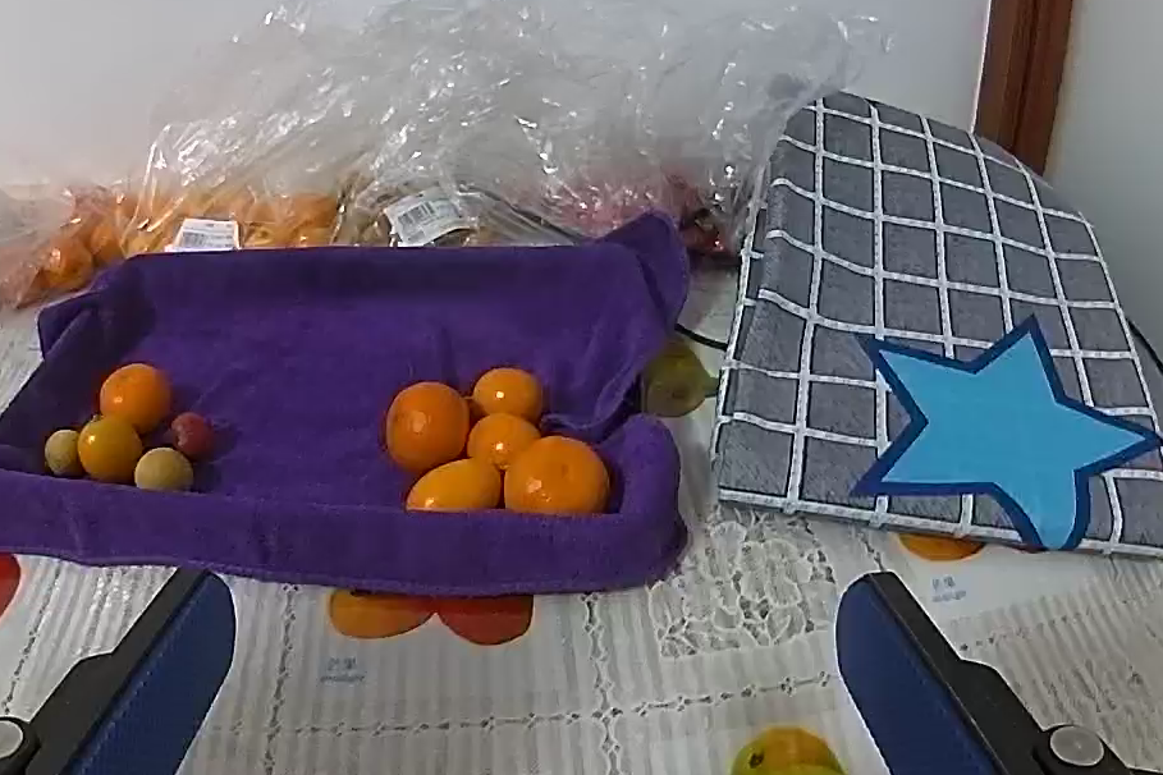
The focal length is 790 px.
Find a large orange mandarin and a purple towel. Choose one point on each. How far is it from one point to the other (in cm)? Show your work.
Large orange mandarin: pixel (553, 473), depth ≈ 30.9 cm
Purple towel: pixel (289, 347), depth ≈ 44.3 cm
Offset across the image ≈ 15.8 cm
Depth offset = 44.3 - 30.9 = 13.4 cm
Straight-line distance = √(offset across the image² + depth offset²) = √(15.8² + 13.4²) = 20.7 cm
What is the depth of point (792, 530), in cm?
32.5
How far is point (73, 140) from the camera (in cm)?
57.1
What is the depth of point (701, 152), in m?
0.441
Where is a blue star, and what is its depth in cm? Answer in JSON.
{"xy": [993, 427], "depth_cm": 33.3}
